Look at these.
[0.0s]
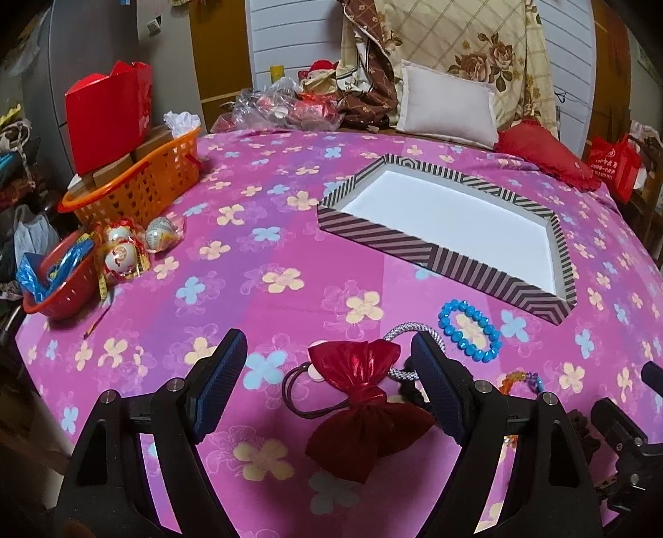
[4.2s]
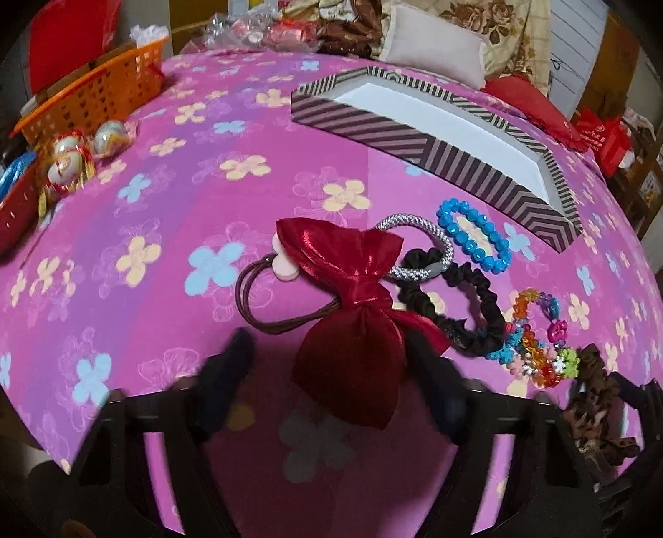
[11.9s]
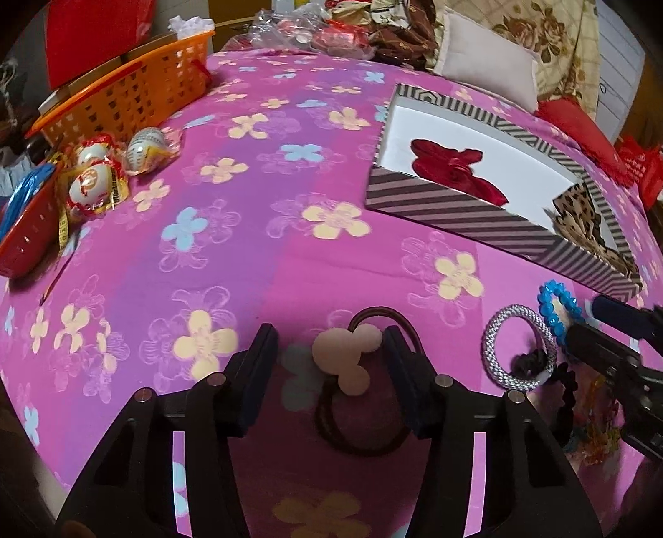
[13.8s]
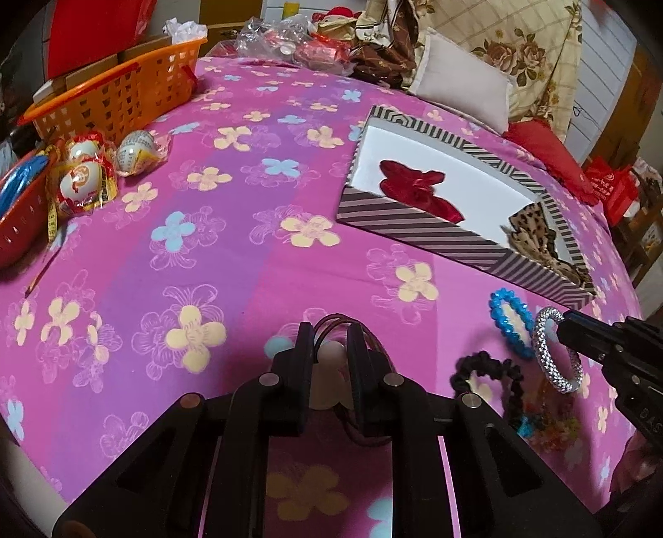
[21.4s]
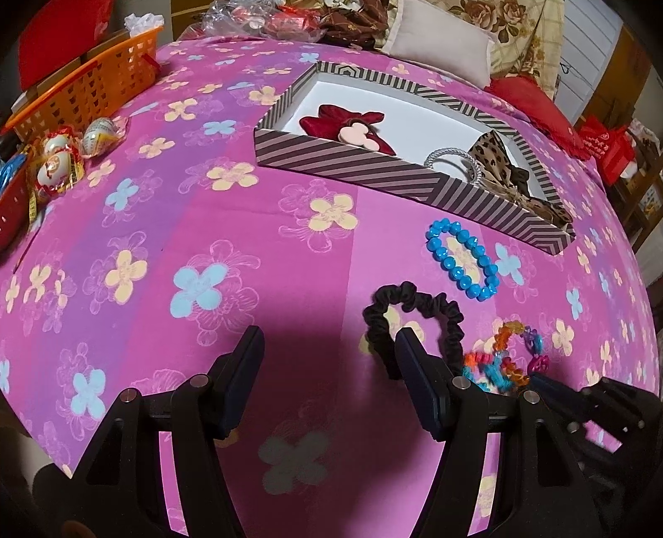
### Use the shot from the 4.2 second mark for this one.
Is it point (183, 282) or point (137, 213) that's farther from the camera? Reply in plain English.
Comparing how far point (183, 282) and point (137, 213) are from the camera, the farther is point (137, 213).

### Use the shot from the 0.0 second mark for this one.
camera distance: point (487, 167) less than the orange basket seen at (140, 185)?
no

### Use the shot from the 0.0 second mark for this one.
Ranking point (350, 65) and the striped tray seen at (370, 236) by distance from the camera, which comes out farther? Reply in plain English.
Seen from the camera, of point (350, 65) and the striped tray seen at (370, 236) the further one is point (350, 65).

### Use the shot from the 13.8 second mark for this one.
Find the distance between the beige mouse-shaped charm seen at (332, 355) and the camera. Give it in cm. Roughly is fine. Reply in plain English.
Seen from the camera, the beige mouse-shaped charm seen at (332, 355) lies at a depth of 12 cm.

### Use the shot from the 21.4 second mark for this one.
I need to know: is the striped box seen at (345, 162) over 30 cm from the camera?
no

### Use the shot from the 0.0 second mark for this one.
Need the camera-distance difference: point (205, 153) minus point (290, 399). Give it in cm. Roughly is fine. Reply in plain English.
Taking point (290, 399) as the reference, point (205, 153) is farther away by 39 cm.

